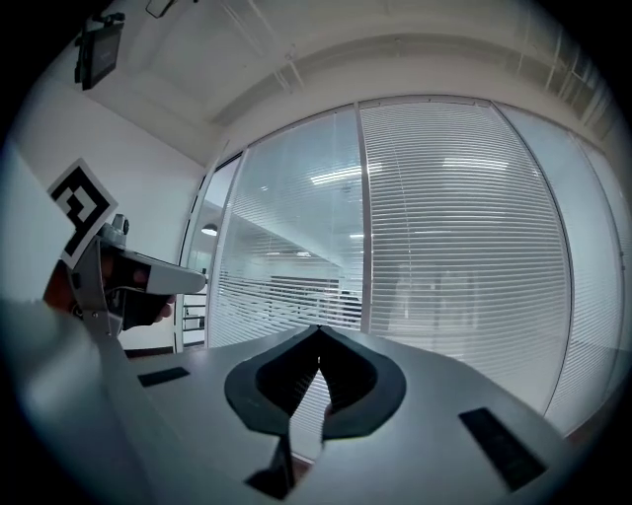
- pixel (202, 179) distance from viewpoint: 1.66 m
- 3D dist pixel (386, 197) to pixel (251, 181): 0.91 m
- measured depth of pixel (429, 312): 0.41 m
- camera range to pixel (223, 228): 0.97 m
- pixel (386, 197) distance from viewpoint: 0.56 m
